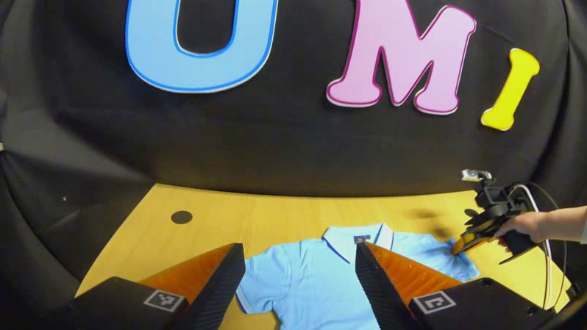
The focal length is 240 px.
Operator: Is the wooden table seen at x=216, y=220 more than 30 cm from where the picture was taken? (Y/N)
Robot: Y
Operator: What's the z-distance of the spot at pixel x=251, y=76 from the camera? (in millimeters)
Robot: ~374 mm
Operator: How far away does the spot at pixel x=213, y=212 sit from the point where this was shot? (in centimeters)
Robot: ~55.9 cm
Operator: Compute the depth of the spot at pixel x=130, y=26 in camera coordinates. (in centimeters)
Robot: ~27.2 cm
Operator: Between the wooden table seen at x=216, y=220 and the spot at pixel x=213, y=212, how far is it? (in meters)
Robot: ~0.031 m
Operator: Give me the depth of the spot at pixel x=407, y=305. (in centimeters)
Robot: ~7.1 cm
